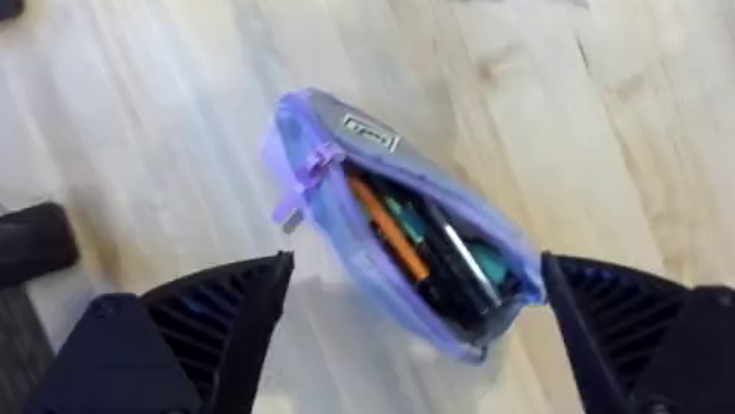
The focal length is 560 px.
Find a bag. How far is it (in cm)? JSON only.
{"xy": [443, 263], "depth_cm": 39.0}
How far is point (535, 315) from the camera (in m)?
0.443
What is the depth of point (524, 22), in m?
0.445
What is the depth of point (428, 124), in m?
0.431
